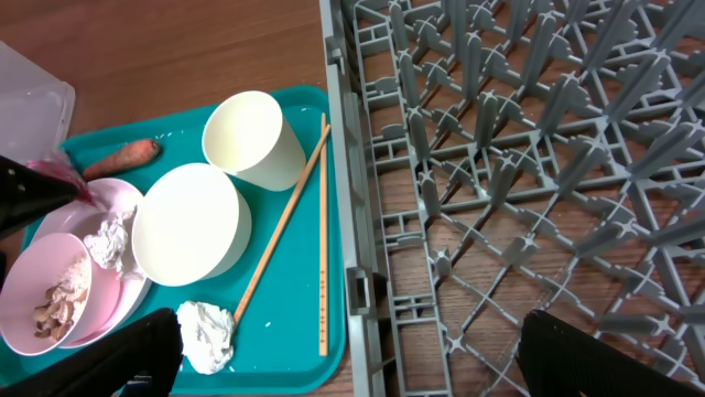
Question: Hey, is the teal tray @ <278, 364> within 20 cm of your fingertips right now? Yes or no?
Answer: no

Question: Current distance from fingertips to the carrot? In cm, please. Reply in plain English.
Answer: It measures 41.5 cm.

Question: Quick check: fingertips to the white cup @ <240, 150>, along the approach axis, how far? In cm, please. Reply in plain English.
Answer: 26.0 cm in the pointing direction.

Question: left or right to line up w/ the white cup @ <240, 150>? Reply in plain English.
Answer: For the white cup @ <240, 150>, it's left.

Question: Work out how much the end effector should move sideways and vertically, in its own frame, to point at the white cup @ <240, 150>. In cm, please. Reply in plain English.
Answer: Shift 10.7 cm to the left and 3.1 cm down.

